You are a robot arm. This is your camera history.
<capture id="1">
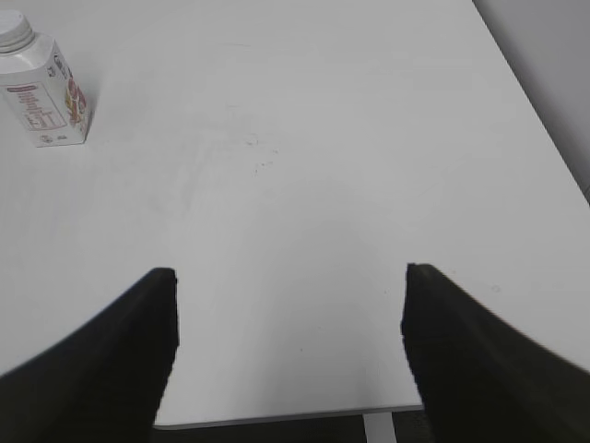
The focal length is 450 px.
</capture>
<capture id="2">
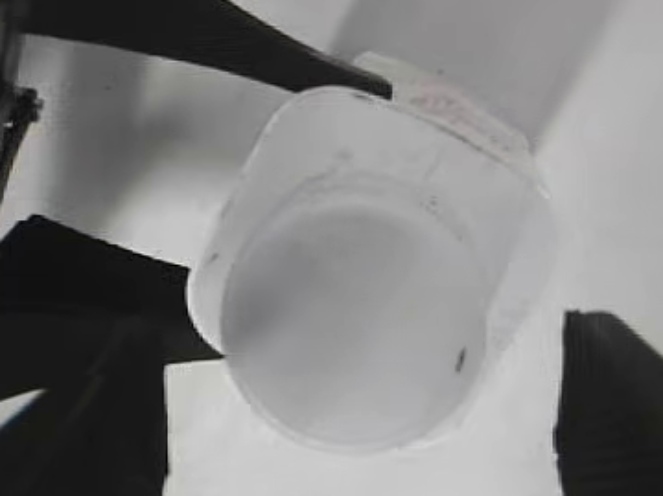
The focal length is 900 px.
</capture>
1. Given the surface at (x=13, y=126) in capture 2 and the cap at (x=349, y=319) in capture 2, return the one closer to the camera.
cap at (x=349, y=319) in capture 2
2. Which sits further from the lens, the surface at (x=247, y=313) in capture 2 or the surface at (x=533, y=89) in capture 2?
surface at (x=533, y=89) in capture 2
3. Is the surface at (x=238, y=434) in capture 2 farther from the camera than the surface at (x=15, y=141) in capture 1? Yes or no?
no
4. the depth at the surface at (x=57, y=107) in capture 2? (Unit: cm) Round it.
26
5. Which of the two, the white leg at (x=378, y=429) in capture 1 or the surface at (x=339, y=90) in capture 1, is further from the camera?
surface at (x=339, y=90) in capture 1
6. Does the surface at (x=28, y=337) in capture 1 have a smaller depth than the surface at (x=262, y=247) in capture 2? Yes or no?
no
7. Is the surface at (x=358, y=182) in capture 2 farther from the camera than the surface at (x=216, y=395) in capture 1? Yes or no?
no
